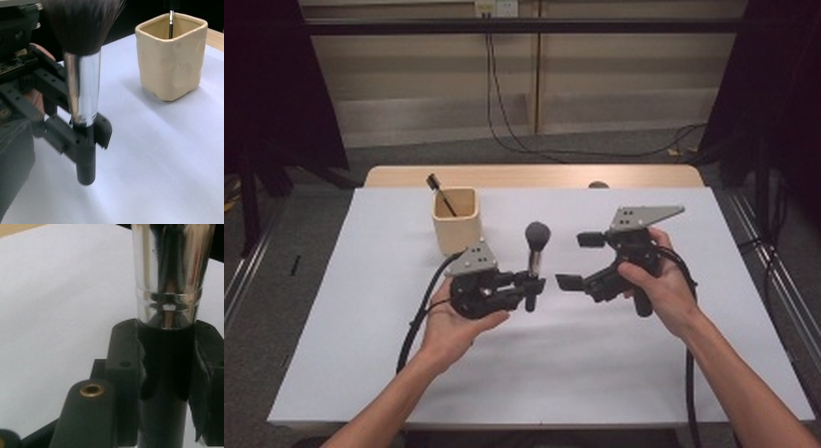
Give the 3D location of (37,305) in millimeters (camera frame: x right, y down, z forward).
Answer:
(-77, -32, 310)

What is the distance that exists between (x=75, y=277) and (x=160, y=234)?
1.030 feet

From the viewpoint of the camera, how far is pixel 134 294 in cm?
35.4

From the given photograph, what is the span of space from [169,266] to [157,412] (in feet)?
0.153

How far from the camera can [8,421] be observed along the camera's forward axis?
203 millimetres

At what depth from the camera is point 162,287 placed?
6.7 centimetres

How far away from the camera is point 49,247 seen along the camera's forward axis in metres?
0.421

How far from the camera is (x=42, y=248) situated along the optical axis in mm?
415

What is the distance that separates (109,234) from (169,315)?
17.97 inches

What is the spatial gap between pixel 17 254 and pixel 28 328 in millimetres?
158

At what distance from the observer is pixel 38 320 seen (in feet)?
0.954

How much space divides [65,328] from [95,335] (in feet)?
0.096

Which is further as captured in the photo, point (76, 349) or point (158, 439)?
point (76, 349)

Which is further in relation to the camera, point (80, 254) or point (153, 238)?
point (80, 254)

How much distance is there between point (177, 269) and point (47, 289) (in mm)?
286

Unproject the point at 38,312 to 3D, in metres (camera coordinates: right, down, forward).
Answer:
(-0.073, -0.024, 0.301)

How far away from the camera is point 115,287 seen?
1.182 feet

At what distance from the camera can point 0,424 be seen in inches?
7.91

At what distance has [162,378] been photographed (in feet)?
0.276

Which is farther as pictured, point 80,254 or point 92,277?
point 80,254

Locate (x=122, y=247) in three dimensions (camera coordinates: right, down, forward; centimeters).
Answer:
(1.6, -14.0, 45.9)

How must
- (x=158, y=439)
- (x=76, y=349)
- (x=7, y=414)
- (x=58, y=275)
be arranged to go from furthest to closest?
(x=58, y=275), (x=76, y=349), (x=7, y=414), (x=158, y=439)

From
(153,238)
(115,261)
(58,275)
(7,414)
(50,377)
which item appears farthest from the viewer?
(115,261)
